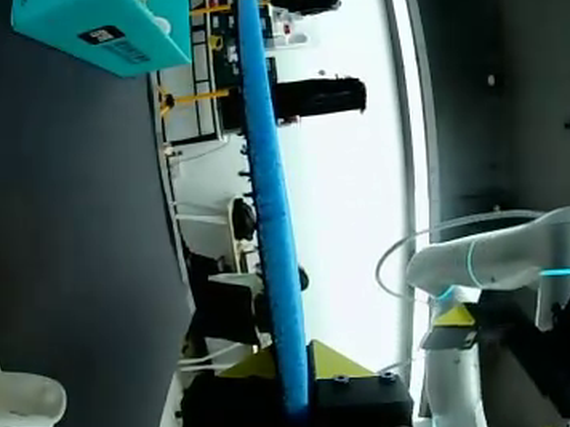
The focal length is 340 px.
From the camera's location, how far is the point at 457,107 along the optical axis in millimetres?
2822

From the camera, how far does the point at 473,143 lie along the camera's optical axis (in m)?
2.886

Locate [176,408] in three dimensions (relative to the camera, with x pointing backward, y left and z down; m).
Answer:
(-2.459, 0.947, 1.673)

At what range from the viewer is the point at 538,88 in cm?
206.8

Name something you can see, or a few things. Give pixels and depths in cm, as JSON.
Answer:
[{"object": "insole", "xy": [272, 221], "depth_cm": 7.9}]

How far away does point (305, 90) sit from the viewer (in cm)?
221.6

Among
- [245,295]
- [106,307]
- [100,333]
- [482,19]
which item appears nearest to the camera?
[100,333]

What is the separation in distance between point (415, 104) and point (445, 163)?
63.6 centimetres

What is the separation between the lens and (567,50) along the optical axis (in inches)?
63.48

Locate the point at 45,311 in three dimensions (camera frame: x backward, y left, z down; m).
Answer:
(-0.316, 0.286, 0.115)

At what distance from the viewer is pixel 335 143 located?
10.569ft

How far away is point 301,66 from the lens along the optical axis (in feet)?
9.998

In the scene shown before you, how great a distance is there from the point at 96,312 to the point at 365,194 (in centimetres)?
313.6

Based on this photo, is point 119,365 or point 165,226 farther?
point 165,226

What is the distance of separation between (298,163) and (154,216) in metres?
2.509

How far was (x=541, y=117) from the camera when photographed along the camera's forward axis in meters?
2.117

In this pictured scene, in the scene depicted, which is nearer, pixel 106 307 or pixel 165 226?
pixel 106 307

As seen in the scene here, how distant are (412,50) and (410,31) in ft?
0.605
